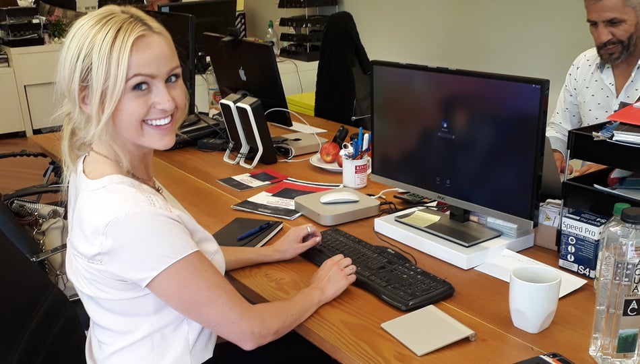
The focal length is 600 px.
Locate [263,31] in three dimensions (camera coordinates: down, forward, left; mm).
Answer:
(-1379, 5480, 521)

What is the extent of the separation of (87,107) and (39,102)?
4494mm

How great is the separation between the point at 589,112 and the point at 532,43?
91 centimetres

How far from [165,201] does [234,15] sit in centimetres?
234

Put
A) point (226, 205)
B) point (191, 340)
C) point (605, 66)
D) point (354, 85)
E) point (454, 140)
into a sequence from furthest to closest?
1. point (354, 85)
2. point (605, 66)
3. point (226, 205)
4. point (454, 140)
5. point (191, 340)

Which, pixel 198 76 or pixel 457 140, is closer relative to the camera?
pixel 457 140

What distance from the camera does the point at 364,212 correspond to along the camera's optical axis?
1.76 meters

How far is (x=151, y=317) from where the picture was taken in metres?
1.21

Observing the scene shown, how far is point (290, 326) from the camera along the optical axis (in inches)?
48.5

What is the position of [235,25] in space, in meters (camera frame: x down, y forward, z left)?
(-0.89, 3.42, 0.48)

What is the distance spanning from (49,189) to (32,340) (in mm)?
1050

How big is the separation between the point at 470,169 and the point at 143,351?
851mm

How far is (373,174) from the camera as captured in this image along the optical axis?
174 cm

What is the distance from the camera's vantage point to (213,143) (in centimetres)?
257

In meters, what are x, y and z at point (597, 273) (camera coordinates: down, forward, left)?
(0.19, 1.24, -0.58)

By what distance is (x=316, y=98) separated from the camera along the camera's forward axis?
3.39 metres

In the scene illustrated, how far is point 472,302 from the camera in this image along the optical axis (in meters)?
1.29

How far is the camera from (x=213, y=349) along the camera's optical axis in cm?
131

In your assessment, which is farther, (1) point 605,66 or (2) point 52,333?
(1) point 605,66

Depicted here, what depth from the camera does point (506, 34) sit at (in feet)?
11.4

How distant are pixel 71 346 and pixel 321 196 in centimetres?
81

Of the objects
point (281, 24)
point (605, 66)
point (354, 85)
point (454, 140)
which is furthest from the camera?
point (281, 24)

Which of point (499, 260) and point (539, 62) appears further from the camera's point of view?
point (539, 62)
